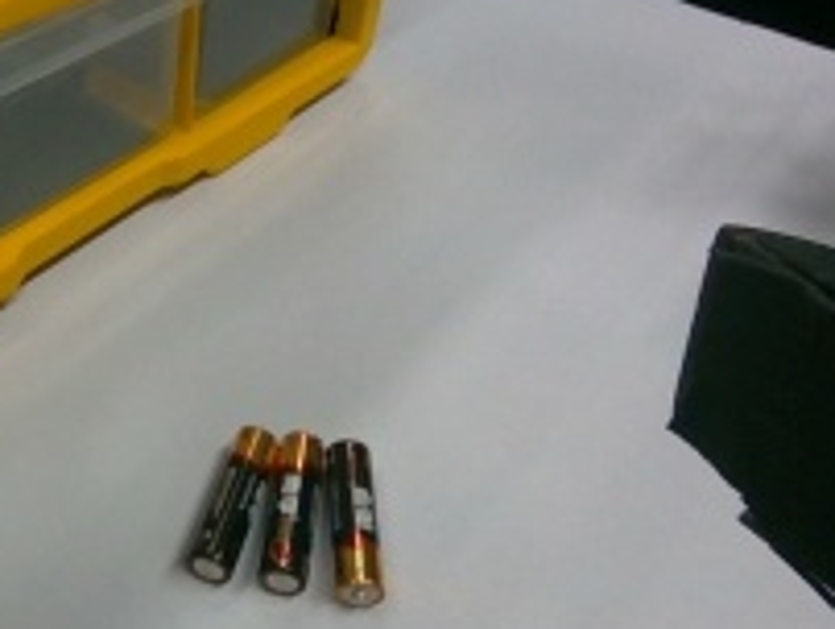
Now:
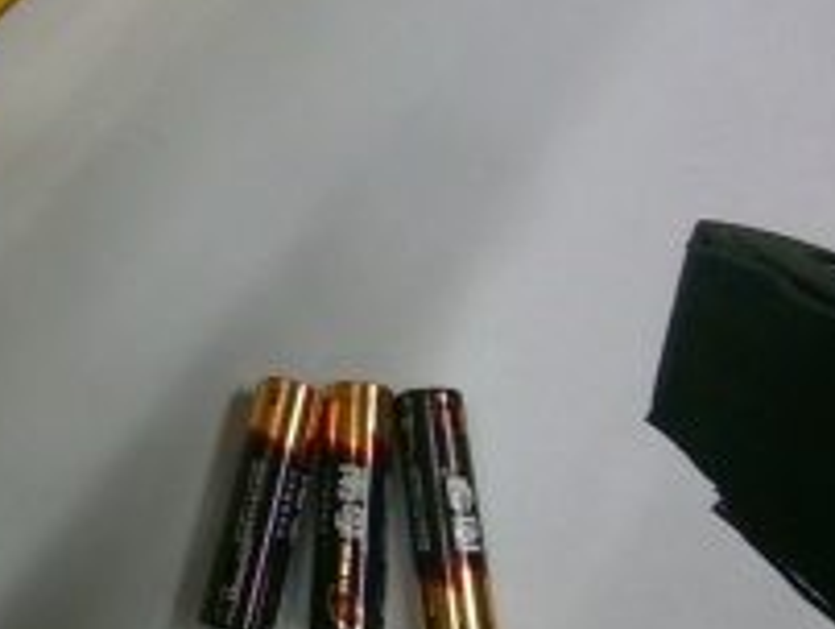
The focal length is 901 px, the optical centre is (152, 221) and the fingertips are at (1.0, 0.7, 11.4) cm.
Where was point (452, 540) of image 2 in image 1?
[353, 521]
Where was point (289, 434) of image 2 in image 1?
[255, 456]
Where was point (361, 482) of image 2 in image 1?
[296, 483]
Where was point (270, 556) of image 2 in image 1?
[233, 518]
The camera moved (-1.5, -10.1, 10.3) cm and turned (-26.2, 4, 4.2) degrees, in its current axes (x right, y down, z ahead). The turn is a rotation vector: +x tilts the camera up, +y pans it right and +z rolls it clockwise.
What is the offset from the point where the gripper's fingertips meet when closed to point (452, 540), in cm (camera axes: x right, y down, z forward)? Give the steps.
In image 1: (353, 521)
Lens distortion: small
With the camera's turn undone = (353, 521) rotated by (26.2, -4, -4.2) degrees = (286, 85)
Shift in y = 85 − 540 = -455 px
Pixels from centre = 85 − 221 = -136 px
Depth = (focal length × move down − pixels from centre × move ahead) / shift = (901 × (-10.1) − (-136) × 10.3) / (-455) = (-9100.1 − (-1400.8)) / (-455) = -7699.3 / (-455) = 16.9 cm
Right of the camera = (x − centre x) × depth / focal length = (452 − 152) × 16.9 / 901 = 5.6 cm
Down from the camera = (y − centre y) × depth / focal length = (540 − 221) × 16.9 / 901 = 6.0 cm
From the fingertips = (right, down, depth) − fingertips = (5.6, 6.0, 16.9) − (1.0, 0.7, 11.4) = (4.6, 5.3, 5.5) cm
Is that point where the fingertips would close? no
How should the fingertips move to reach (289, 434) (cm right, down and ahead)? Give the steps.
In image 1: (255, 456)
Lens distortion: small
With the camera's turn undone = (255, 456) rotated by (26.2, -4, -4.2) degrees = (191, 31)
Shift in y = 31 − 434 = -403 px
Pixels from centre = 31 − 221 = -190 px
Depth = (focal length × move down − pixels from centre × move ahead) / shift = (901 × (-10.1) − (-190) × 10.3) / (-403) = (-9100.1 − (-1957)) / (-403) = -7143.1 / (-403) = 17.7 cm
Right of the camera = (x − centre x) × depth / focal length = (289 − 152) × 17.7 / 901 = 2.7 cm
Down from the camera = (y − centre y) × depth / focal length = (434 − 221) × 17.7 / 901 = 4.2 cm
From the fingertips = (right, down, depth) − fingertips = (2.7, 4.2, 17.7) − (1.0, 0.7, 11.4) = (1.7, 3.5, 6.3) cm
Is that point where the fingertips would close? no
